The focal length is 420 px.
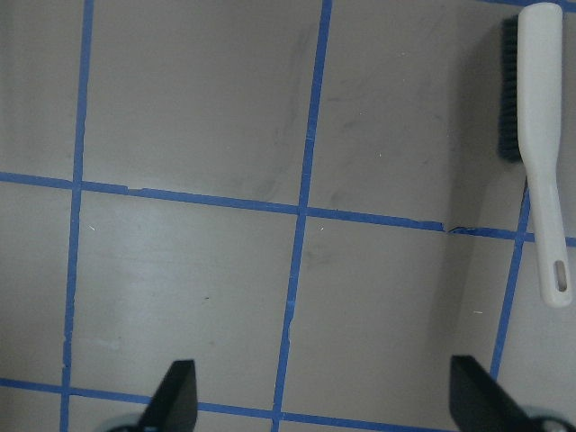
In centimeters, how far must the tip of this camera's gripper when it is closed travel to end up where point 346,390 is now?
34.8

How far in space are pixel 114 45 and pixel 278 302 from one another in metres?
0.322

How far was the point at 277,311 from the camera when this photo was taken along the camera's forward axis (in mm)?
463

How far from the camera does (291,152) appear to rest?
1.444ft

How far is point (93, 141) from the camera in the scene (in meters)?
0.440

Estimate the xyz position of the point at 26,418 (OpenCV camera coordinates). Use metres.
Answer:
(-0.313, 0.240, 0.483)

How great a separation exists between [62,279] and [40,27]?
0.267 metres

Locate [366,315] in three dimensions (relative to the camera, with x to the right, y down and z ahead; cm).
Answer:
(8.1, 11.4, 46.2)

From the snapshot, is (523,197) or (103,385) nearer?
(523,197)

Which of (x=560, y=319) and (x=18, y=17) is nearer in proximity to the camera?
(x=18, y=17)

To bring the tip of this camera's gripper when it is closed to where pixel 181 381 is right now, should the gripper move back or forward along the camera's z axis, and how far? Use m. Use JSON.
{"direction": "back", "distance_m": 0.031}

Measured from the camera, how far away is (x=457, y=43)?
1.391ft

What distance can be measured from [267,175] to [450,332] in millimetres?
268

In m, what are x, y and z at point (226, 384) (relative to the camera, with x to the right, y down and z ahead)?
(-0.077, 0.196, 0.475)

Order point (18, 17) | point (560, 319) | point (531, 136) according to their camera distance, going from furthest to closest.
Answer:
point (560, 319), point (18, 17), point (531, 136)

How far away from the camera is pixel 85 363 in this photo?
47.3 centimetres

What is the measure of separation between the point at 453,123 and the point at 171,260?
0.335m

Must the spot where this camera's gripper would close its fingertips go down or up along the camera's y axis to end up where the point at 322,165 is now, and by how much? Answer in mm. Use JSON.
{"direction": "up", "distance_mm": 111}

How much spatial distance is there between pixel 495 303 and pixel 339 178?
22.2 cm

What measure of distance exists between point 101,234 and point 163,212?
7.3 centimetres

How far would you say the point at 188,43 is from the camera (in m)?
0.427

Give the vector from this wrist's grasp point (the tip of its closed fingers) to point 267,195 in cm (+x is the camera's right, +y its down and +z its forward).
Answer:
(-3.8, -7.9, 28.7)

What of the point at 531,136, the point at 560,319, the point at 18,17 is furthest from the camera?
the point at 560,319

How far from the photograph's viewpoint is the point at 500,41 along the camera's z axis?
0.423 meters

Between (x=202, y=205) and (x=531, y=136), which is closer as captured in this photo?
(x=531, y=136)

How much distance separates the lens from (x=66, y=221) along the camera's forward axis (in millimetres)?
452

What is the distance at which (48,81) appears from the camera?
433 millimetres
